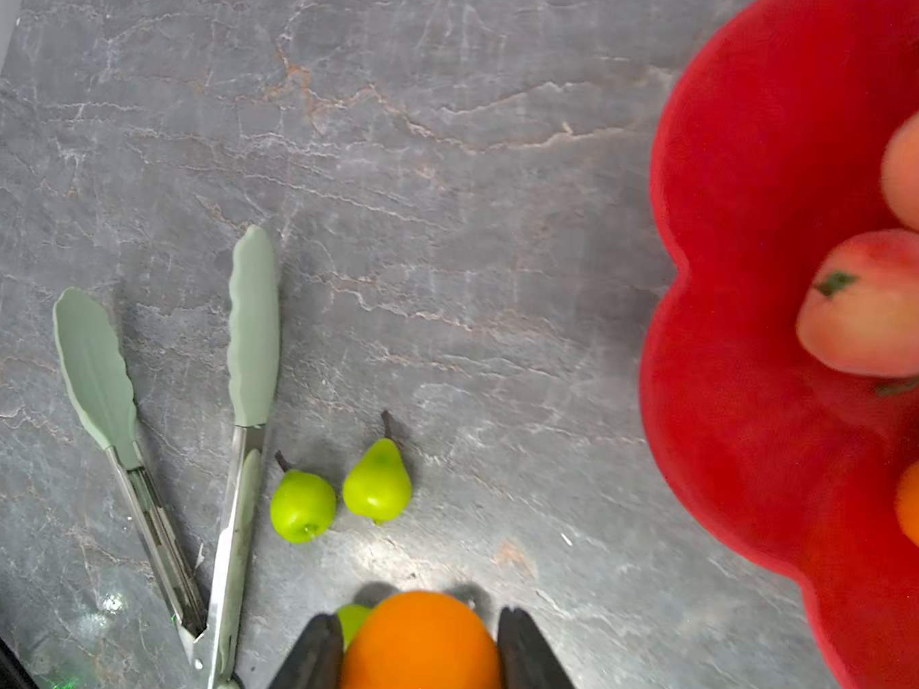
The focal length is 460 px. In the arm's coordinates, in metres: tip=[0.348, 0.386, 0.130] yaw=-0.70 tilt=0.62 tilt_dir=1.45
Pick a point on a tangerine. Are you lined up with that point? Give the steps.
Tangerine: pixel (421, 682)
Going straight down, the gripper lands at: (422, 635)
Error right in the image ~ 0.006 m
Error up in the image ~ 0.001 m
Image right, in the arm's axes = (cos(yaw), sin(yaw)) = (cos(-0.70), sin(-0.70)) = (0.765, -0.644)
Image up, in the arm's axes = (-sin(yaw), cos(yaw)) = (0.644, 0.765)
Move = error right * image right + error up * image up = 0.006 * (0.765, -0.644) + 0.001 * (0.644, 0.765) = (0.005, -0.003) m
New position = tip + move = (0.348, 0.386) + (0.005, -0.003) = (0.353, 0.383) m
Length of the move = sqrt(0.005**2 + (-0.003)**2) = 0.006 m
Lined up (within 0.02 m)? 0.006 < 0.02, so yes
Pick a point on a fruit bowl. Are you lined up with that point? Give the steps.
Fruit bowl: pixel (766, 404)
Going straight down, the gripper lands at: (422, 635)
Error right in the image ~ 0.088 m
Error up in the image ~ 0.044 m
Image right, in the arm's axes = (cos(yaw), sin(yaw)) = (cos(-0.70), sin(-0.70)) = (0.765, -0.644)
Image up, in the arm's axes = (-sin(yaw), cos(yaw)) = (0.644, 0.765)
Move = error right * image right + error up * image up = 0.088 * (0.765, -0.644) + 0.044 * (0.644, 0.765) = (0.096, -0.023) m
New position = tip + move = (0.348, 0.386) + (0.096, -0.023) = (0.444, 0.363) m
Length of the move = sqrt(0.096**2 + (-0.023)**2) = 0.099 m
Lined up (within 0.02 m)? 0.099 >= 0.02, so no
